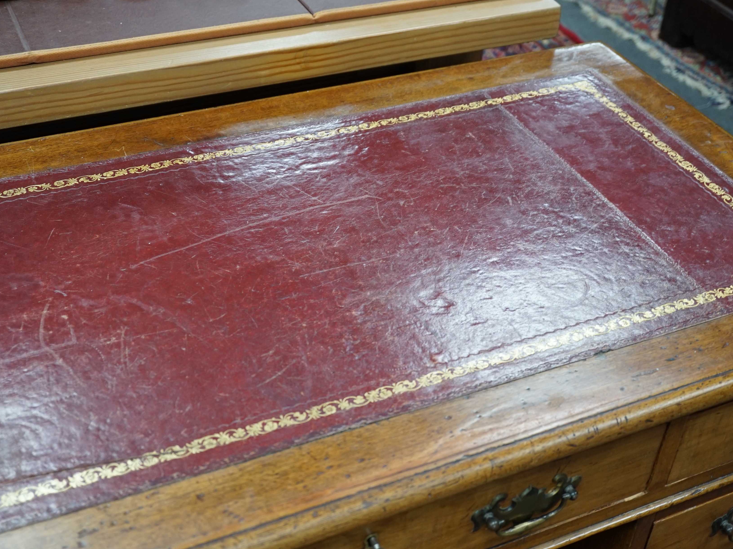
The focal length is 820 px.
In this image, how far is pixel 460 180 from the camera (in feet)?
4.07

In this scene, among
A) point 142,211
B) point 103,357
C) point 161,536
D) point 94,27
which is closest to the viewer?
point 161,536

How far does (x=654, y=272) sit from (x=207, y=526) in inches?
25.7

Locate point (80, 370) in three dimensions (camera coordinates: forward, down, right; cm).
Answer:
(94, 11, -33)

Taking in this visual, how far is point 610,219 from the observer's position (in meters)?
1.17

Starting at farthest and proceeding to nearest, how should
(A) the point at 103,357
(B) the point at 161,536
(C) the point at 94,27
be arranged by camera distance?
(C) the point at 94,27 → (A) the point at 103,357 → (B) the point at 161,536

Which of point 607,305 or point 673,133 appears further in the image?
point 673,133

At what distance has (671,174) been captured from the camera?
4.12ft

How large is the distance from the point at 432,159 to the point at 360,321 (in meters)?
0.38

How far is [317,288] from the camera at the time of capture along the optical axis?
41.3 inches

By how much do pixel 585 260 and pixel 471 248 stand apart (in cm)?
15

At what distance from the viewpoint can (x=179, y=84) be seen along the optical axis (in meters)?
1.43

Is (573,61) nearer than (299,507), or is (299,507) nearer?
(299,507)

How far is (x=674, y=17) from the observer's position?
2.92 meters

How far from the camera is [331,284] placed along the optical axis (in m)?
1.06

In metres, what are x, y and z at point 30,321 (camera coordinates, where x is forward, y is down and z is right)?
(1.00, 0.06, -0.41)

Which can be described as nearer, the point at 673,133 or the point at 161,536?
the point at 161,536

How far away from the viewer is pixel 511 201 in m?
1.20

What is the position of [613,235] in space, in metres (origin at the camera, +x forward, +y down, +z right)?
(1.14, -0.05, 0.34)

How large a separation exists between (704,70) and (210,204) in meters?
2.25

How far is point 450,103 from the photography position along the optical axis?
1.41 meters

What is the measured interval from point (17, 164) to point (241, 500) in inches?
27.8

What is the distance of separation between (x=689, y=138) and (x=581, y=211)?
0.97ft
